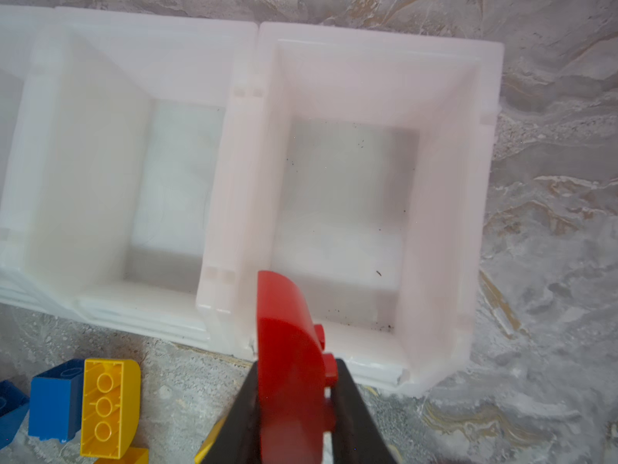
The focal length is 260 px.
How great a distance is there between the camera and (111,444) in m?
0.186

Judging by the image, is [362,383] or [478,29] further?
[478,29]

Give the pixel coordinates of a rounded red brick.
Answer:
(286, 321)

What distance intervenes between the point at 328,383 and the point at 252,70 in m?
0.135

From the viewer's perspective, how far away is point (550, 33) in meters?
0.204

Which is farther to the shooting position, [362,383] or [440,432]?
[440,432]

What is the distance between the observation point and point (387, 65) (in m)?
0.136

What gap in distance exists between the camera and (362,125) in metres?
0.203

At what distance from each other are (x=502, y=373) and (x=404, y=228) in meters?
0.118

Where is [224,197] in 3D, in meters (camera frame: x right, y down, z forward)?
(-0.043, -0.016, 0.129)

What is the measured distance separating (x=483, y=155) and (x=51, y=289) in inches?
9.76

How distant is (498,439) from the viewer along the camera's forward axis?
0.194 meters

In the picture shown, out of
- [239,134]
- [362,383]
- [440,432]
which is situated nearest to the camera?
[239,134]

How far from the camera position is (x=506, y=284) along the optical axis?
7.78 inches

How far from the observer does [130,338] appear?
0.691 ft

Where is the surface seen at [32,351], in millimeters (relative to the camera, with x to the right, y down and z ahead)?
(-240, 97, 215)

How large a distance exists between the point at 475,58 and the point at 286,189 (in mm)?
132

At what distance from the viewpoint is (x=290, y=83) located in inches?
6.35
